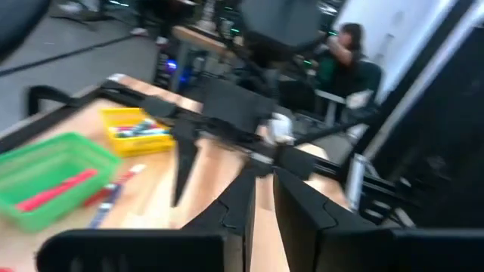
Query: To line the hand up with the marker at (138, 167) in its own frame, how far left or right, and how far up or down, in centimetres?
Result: Move 22.1 centimetres left and 16.6 centimetres down.
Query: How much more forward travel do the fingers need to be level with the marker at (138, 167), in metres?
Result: Estimated 0.342 metres.
